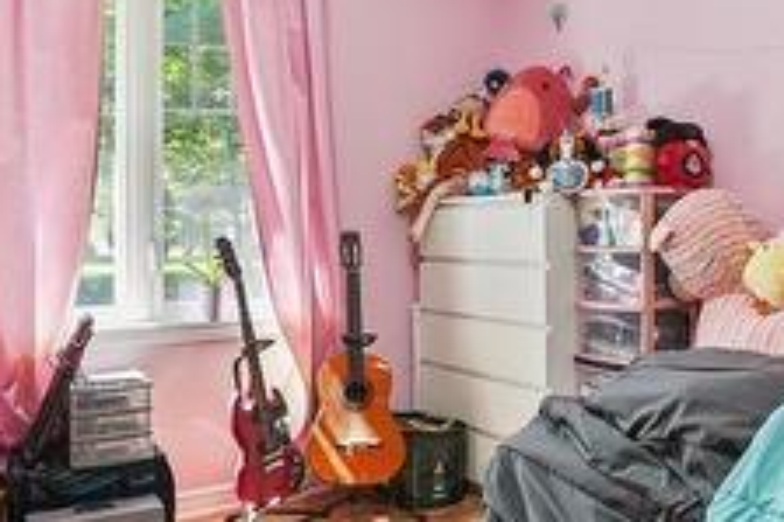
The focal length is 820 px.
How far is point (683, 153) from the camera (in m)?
2.78
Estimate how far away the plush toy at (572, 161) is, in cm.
293.2
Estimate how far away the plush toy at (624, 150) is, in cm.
278.5
